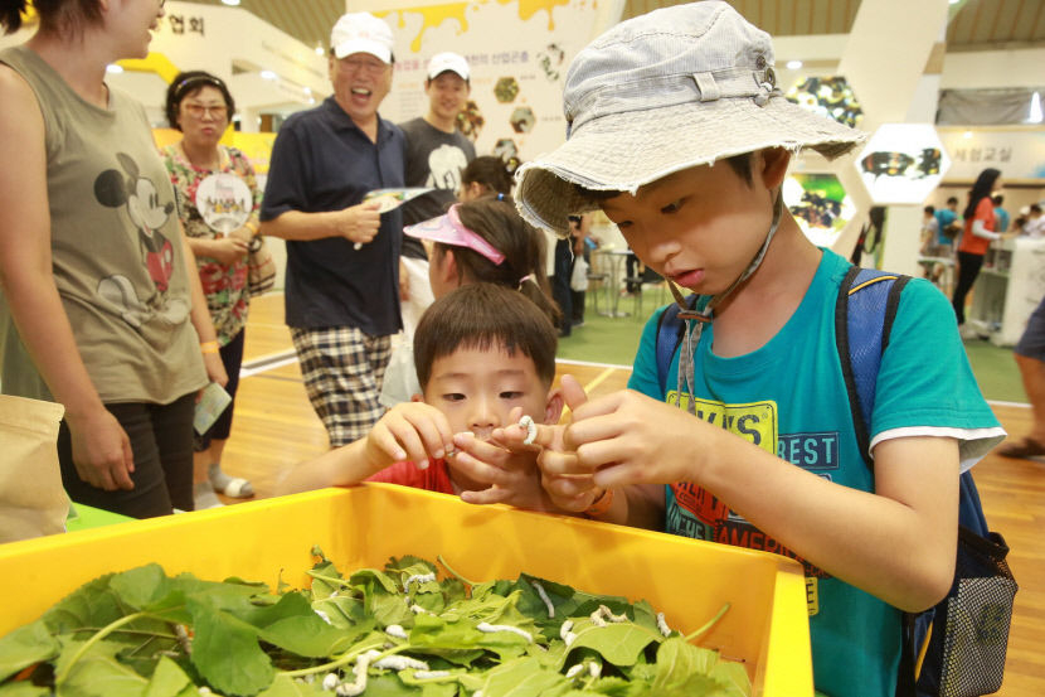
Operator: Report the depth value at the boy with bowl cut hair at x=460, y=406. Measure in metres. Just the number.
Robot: 1.14
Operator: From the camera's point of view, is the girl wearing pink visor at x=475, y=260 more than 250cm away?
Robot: No.
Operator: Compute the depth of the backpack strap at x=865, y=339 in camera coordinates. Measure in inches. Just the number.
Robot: 37
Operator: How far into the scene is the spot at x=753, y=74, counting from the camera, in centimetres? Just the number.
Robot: 91
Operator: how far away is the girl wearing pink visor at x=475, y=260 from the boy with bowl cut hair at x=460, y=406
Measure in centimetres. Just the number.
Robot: 50
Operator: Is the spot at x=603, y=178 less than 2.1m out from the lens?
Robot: Yes.
